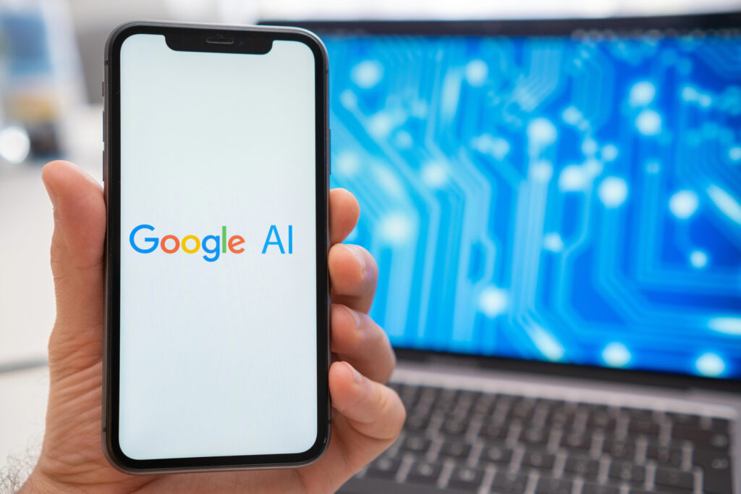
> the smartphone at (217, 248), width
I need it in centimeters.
7.6 centimeters
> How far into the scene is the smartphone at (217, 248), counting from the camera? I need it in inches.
11.5 inches
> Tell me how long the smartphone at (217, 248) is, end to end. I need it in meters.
0.150 meters
